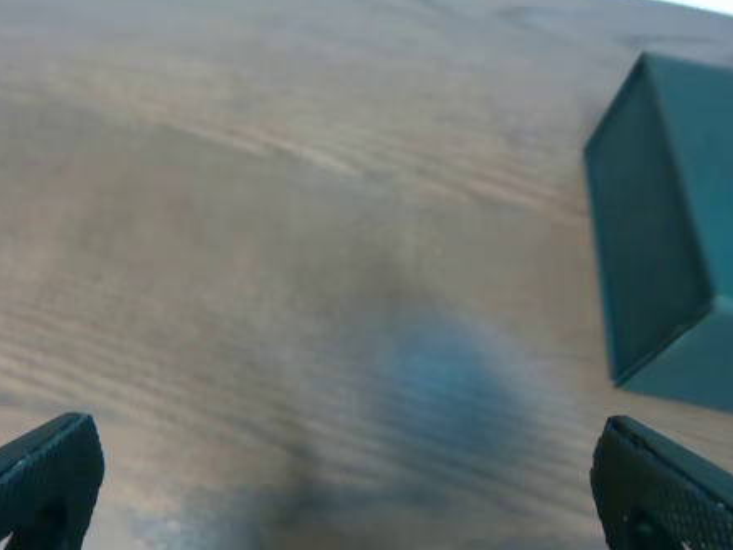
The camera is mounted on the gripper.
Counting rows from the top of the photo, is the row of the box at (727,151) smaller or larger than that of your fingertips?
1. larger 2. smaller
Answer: 2
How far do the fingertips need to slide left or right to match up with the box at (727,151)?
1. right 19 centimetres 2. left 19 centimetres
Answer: 1
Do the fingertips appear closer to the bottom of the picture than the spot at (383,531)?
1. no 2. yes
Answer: 1
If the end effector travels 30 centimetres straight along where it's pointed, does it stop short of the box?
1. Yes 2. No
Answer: 2
